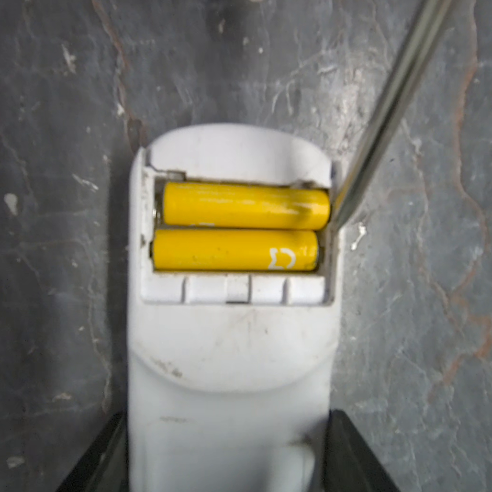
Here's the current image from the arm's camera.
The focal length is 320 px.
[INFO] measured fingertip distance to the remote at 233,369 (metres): 0.028
